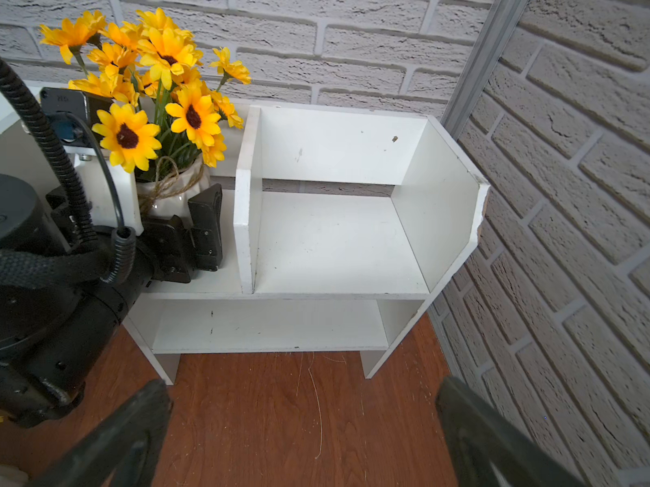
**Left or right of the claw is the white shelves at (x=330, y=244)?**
Right.

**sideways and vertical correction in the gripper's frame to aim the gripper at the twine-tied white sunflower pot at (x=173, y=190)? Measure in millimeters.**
Left 111 mm, then up 22 mm.

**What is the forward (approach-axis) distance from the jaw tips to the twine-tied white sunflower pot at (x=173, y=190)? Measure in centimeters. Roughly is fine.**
Around 15 cm.

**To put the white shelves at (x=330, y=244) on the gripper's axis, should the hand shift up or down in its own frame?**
Down.

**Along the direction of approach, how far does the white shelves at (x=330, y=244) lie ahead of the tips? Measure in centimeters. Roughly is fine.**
Around 22 cm.

